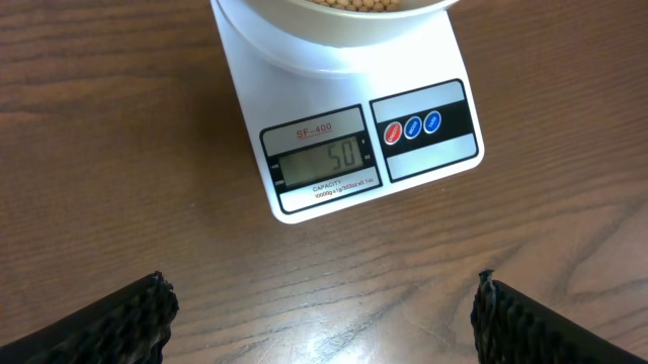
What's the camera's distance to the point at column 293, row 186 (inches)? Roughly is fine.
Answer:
8 in
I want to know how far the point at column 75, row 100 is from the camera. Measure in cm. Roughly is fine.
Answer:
21 cm
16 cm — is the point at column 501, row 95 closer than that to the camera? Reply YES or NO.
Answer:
NO
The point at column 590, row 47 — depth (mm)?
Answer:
260 mm
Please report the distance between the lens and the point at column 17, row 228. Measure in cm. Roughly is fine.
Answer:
20 cm
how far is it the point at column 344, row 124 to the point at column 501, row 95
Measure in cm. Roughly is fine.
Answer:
13 cm
